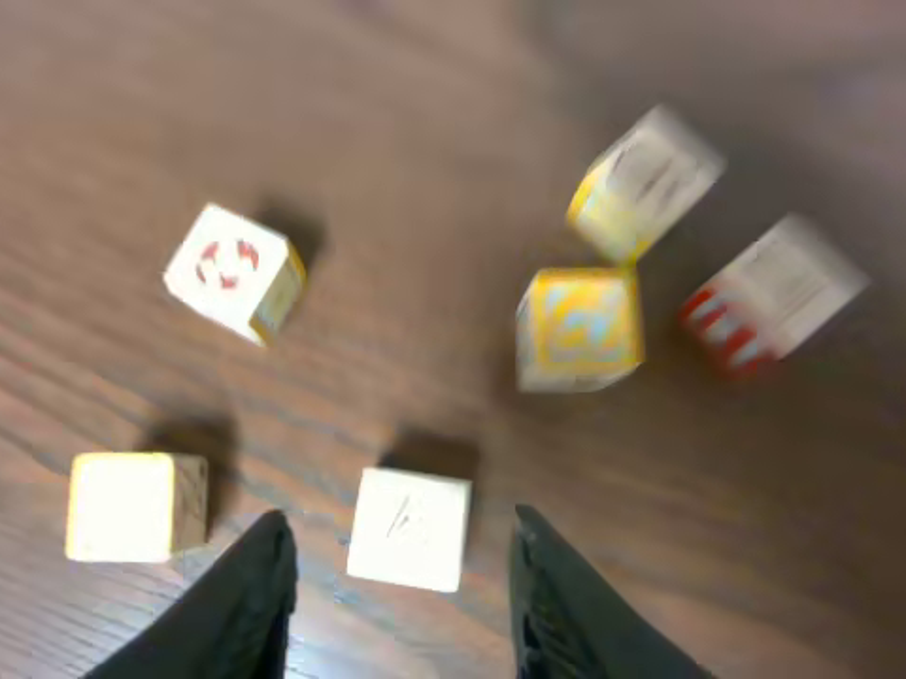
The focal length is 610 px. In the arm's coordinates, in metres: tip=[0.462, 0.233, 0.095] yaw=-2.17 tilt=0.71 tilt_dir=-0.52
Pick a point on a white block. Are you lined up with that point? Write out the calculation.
White block: at (412, 510)
Where the gripper would land if lowered straight down: (406, 540)
Gap right in the image ≈ 0.002 m
Gap up in the image ≈ 0.008 m
Image right, in the arm's axes = (cos(yaw), sin(yaw)) = (cos(-2.17), sin(-2.17)) = (-0.564, -0.826)
Image up, in the arm's axes = (-sin(yaw), cos(yaw)) = (0.826, -0.564)
Move = gap right · image right + gap up · image up = 0.002 · (-0.564, -0.826) + 0.008 · (0.826, -0.564) = (0.005, -0.006) m
New position = tip + move = (0.462, 0.233) + (0.005, -0.006) = (0.467, 0.227) m
Length of the move = √(0.005² + (-0.006)²) = 0.008 m
Lined up (within 0.02 m)? 0.008 < 0.02, so yes
